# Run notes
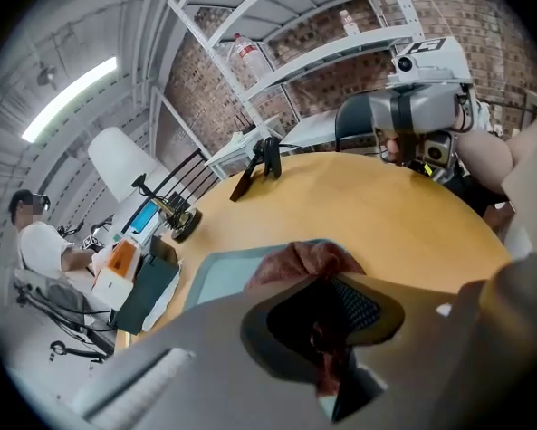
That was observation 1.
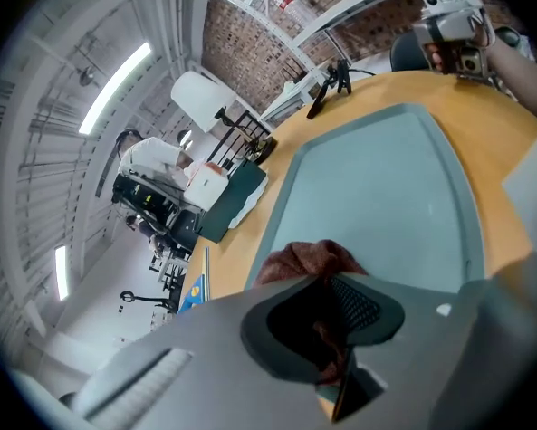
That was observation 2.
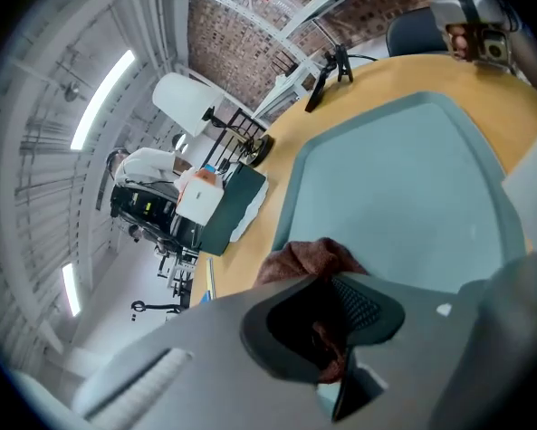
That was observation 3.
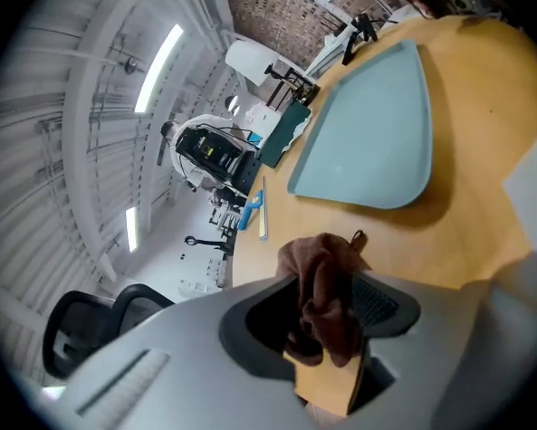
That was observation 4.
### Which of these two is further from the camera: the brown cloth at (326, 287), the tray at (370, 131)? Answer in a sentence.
That's the tray.

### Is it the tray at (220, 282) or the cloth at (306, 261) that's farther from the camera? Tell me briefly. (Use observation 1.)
The tray, by depth.

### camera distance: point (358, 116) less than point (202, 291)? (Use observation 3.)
yes

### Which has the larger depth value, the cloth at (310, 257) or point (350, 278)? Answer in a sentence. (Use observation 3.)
The cloth at (310, 257) is the more distant one.

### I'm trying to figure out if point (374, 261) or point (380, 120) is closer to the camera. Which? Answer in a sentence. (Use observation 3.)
The nearer one is point (374, 261).

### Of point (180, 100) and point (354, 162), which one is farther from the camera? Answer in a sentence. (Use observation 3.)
I think point (180, 100).

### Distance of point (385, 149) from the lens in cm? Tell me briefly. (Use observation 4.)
Close to 11.2 centimetres.

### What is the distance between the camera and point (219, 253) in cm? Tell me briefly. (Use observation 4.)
Approximately 379.5 centimetres.

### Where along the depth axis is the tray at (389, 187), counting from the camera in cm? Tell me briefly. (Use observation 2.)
Roughly 11.5 centimetres.

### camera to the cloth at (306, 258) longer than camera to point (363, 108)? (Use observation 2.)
no

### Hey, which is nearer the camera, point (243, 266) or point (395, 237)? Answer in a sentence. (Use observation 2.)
I'd say point (395, 237).

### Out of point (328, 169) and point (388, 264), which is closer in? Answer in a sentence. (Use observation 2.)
It looks like point (388, 264) is nearer.

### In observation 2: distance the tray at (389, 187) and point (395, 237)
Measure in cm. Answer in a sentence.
It comes to 5.6 centimetres.

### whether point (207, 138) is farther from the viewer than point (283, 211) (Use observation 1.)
yes

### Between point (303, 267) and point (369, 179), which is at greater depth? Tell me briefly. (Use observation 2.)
Point (369, 179).

